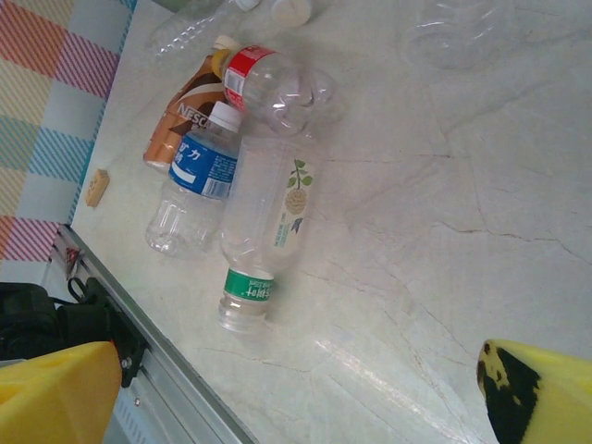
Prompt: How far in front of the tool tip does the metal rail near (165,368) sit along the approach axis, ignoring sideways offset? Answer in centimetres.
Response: 23.5 centimeters

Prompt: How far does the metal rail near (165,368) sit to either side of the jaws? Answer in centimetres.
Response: 15.0 centimeters left

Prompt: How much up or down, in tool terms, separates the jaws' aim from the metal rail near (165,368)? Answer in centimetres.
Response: 26.6 centimeters down

